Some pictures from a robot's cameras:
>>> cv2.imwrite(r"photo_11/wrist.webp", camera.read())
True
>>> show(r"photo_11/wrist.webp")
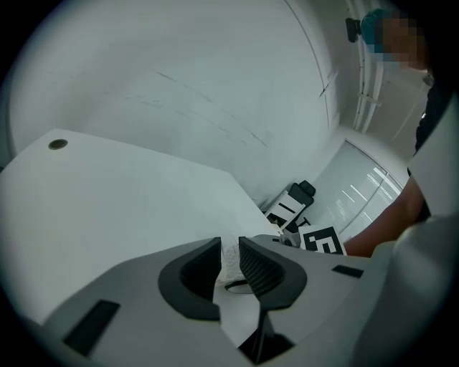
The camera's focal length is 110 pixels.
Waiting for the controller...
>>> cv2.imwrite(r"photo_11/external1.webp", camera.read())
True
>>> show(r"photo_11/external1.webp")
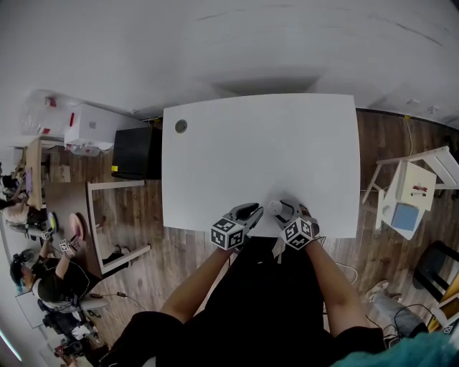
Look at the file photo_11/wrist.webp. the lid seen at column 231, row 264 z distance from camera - 8.2 inches
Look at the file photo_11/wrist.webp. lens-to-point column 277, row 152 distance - 44.2 inches
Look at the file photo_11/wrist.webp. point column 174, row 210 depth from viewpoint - 9.6 inches
